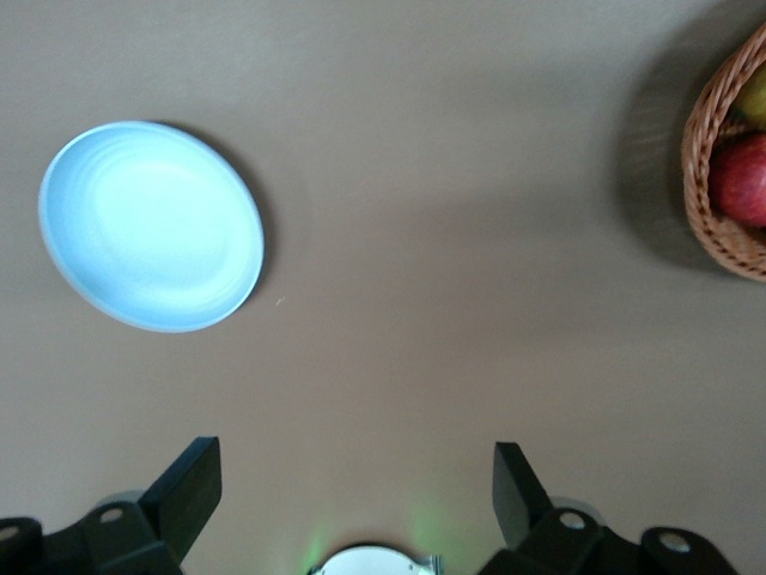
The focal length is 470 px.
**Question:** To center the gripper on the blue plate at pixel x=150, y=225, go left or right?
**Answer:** left

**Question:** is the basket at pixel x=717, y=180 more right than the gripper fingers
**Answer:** yes

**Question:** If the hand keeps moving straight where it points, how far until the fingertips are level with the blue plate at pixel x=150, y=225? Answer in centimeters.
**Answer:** approx. 28.3 cm

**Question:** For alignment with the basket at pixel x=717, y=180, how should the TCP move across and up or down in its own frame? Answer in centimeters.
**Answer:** right: 28.0 cm, then up: 13.5 cm

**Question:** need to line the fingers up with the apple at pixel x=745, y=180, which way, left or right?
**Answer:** right

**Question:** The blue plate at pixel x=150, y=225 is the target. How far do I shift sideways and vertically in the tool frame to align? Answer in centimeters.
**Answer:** left: 21.5 cm, then up: 10.1 cm

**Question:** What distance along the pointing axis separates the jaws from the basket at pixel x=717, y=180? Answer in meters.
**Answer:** approx. 0.224 m

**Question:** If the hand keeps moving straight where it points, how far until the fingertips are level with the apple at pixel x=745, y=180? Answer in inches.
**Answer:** approx. 8.2 in

